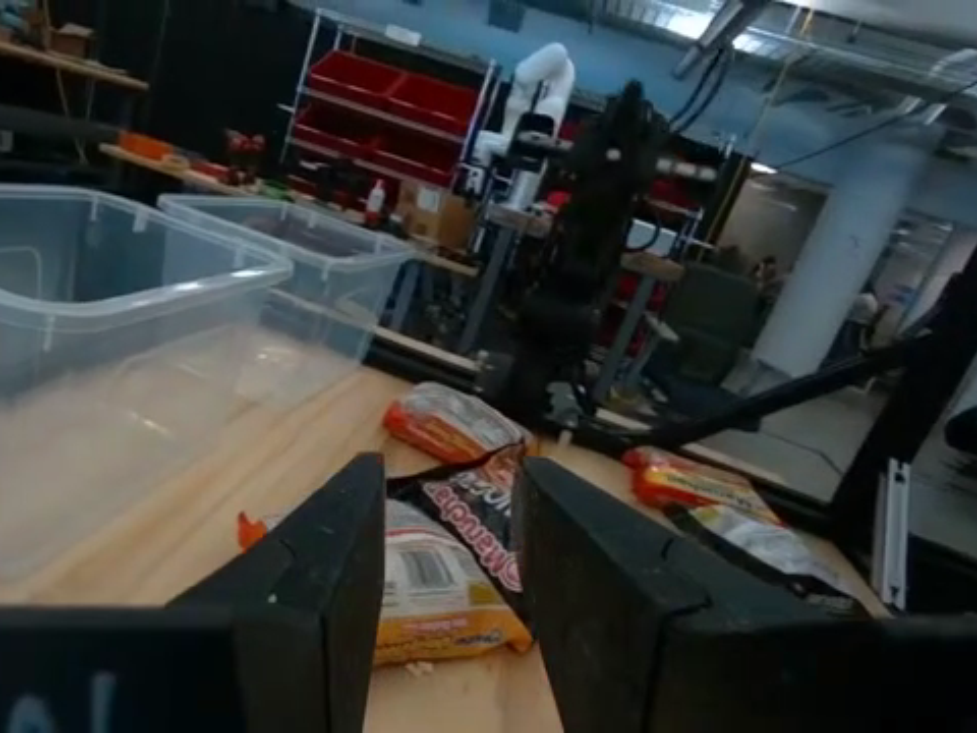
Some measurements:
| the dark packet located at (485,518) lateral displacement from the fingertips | right 4.5 cm |
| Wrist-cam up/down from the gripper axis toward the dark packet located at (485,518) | down |
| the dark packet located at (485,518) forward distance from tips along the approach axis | 26.7 cm |
